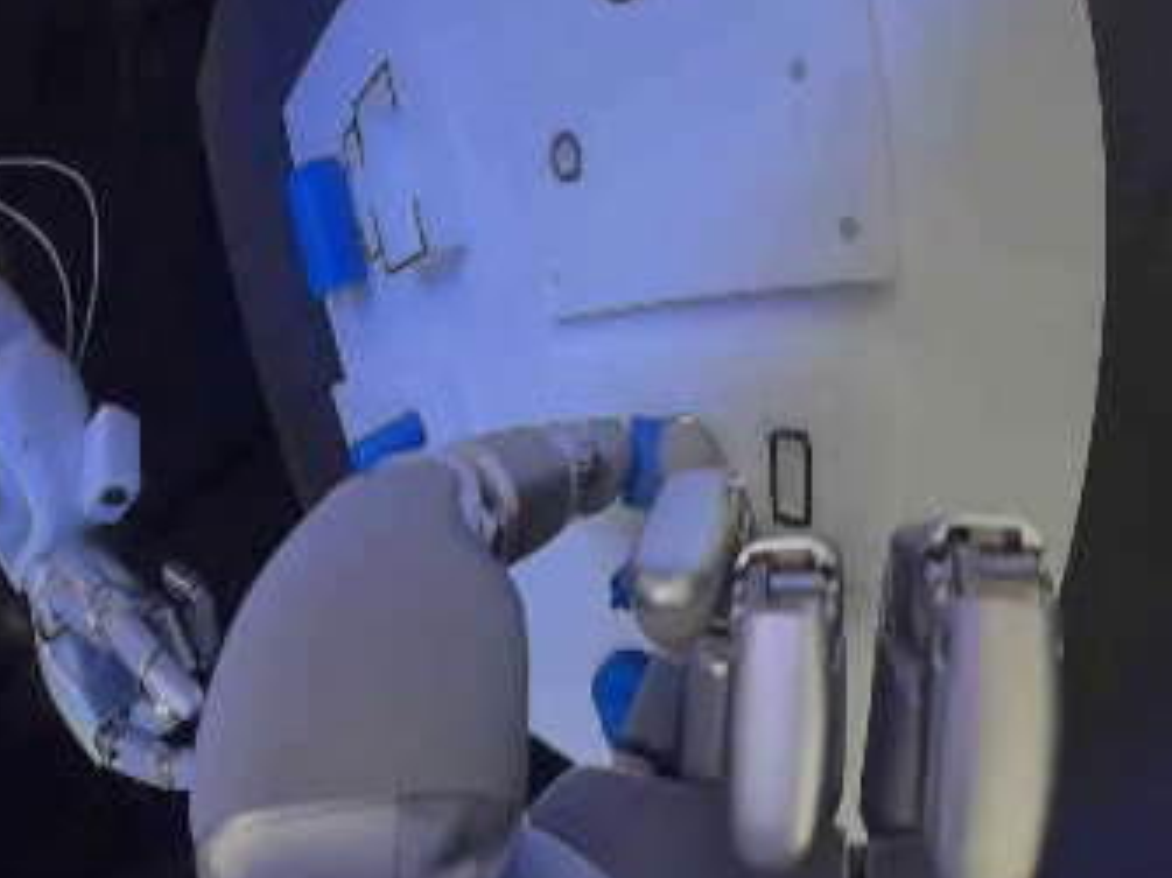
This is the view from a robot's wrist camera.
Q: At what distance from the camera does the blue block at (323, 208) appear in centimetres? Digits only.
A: 20.4
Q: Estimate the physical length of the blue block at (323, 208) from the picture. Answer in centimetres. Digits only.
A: 5.5
